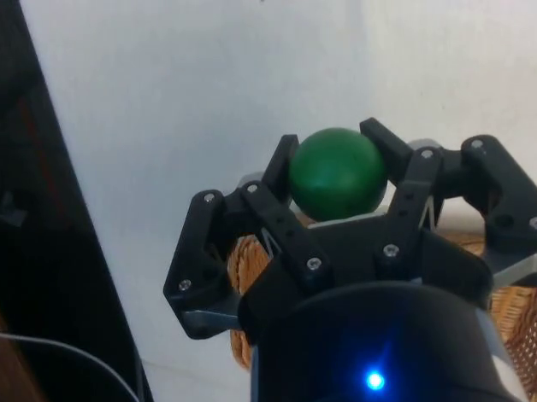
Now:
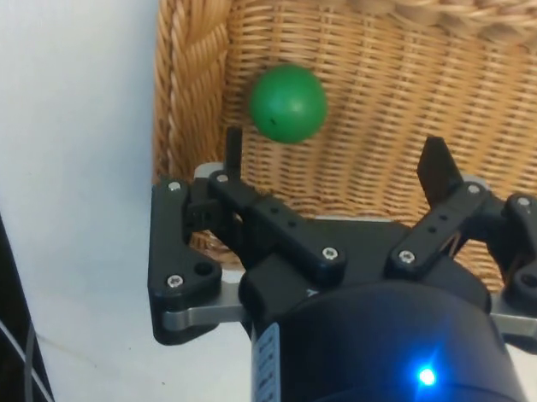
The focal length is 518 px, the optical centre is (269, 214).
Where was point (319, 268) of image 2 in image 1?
moved
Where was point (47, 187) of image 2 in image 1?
[161, 318]
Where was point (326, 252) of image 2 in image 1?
moved
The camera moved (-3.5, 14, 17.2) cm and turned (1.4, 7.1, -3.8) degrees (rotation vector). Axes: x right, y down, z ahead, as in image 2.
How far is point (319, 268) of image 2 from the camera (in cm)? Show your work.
In image 1: it moved, so can't triangulate
Estimated depth ~ 13.3 cm
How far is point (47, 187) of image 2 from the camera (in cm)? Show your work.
In image 1: (161, 318)
Lens distortion: small
With the camera's turn undone = (161, 318) rotated by (-1.4, -7.1, 3.8) degrees = (84, 325)
Shift in y = 325 - 187 = 138 px
Pixels from centre = 325 - 214 = 111 px
Depth = (focal length * move down - pixels from centre * move ahead) / shift = (518 * 14 - 111 * 17.2) / 138 = (7252 - 1909.2) / 138 = 5342.8 / 138 = 38.7 cm
